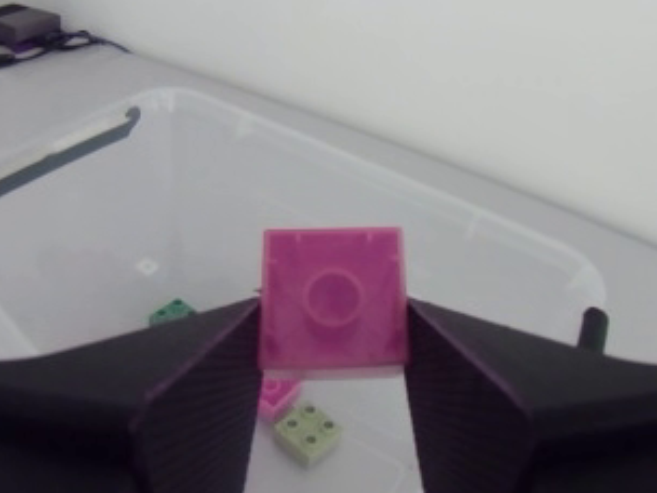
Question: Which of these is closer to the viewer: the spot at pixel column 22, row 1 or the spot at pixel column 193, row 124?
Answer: spot at pixel column 193, row 124

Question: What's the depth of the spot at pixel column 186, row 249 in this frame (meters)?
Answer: 0.341

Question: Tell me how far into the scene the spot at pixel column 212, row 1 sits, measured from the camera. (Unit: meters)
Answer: 0.695

